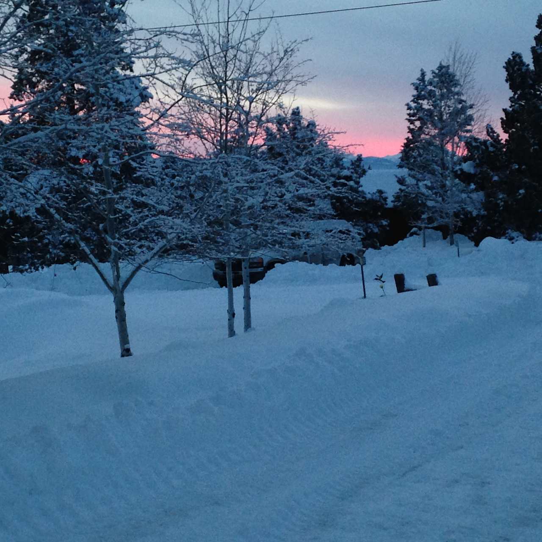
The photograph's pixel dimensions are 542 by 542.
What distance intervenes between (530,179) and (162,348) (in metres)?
24.8

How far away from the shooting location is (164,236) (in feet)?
33.1

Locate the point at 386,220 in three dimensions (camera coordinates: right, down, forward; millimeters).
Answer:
(7725, -3375, 39969)

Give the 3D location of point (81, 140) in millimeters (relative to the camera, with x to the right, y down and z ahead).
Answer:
(-2479, -1709, 7840)

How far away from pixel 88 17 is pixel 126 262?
428 centimetres

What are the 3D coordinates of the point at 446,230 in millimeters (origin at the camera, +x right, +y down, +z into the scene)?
(11953, -2732, 40906)

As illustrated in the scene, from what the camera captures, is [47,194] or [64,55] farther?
[64,55]

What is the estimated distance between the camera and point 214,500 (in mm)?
4777

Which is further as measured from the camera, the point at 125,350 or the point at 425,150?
the point at 425,150

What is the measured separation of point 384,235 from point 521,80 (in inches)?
496

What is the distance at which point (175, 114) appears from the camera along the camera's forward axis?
28.3 ft

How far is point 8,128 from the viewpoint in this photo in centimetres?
668

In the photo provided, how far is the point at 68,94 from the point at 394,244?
3508cm

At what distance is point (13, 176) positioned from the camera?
25.8 feet

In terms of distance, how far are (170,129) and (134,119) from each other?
2.17 ft

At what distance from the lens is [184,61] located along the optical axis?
751 centimetres

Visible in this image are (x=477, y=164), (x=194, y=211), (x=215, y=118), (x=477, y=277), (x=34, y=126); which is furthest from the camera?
(x=477, y=164)

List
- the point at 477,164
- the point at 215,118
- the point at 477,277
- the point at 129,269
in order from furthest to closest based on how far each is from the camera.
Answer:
1. the point at 477,164
2. the point at 129,269
3. the point at 477,277
4. the point at 215,118

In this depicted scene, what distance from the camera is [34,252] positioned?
34.3 feet

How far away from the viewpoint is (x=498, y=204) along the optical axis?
32.3 m

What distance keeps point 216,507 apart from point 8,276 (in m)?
27.3

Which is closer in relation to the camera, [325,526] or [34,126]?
[325,526]

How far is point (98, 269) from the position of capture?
941cm
